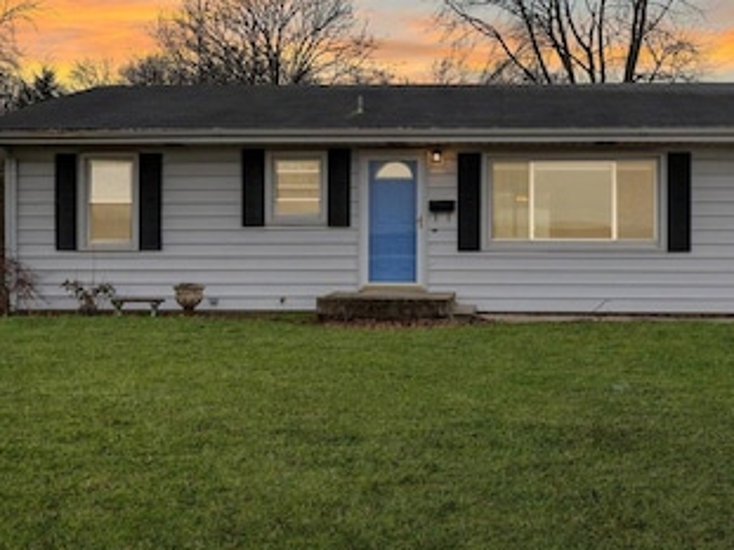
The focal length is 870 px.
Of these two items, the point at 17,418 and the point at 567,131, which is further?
the point at 567,131

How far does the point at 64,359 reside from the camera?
7.66 metres

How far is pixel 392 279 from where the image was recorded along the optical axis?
1157cm

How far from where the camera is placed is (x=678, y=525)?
338 cm

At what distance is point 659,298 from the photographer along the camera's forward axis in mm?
10968

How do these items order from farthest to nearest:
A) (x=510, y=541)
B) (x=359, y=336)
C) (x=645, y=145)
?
(x=645, y=145), (x=359, y=336), (x=510, y=541)

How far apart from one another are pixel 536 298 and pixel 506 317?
20.7 inches

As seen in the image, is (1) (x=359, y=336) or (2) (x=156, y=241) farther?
(2) (x=156, y=241)

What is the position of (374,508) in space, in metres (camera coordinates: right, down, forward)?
(0.04, 0.97, 3.70)

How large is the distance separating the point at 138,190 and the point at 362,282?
324 cm

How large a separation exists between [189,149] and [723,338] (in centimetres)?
723

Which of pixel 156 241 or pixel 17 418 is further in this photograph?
pixel 156 241

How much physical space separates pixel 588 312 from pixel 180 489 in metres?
8.02

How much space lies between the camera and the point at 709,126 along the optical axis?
10417 millimetres

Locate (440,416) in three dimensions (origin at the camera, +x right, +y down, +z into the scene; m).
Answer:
(0.45, 0.85, 5.28)

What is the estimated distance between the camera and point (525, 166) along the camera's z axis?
37.0 feet

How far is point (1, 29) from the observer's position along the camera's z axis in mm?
30042

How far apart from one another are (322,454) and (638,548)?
1849mm

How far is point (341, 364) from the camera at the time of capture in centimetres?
719

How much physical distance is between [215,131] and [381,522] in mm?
8516

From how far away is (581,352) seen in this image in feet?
25.0

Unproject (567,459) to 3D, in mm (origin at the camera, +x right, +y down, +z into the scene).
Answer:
(1015, 926, 4333)

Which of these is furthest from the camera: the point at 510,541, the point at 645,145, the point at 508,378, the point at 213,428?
the point at 645,145
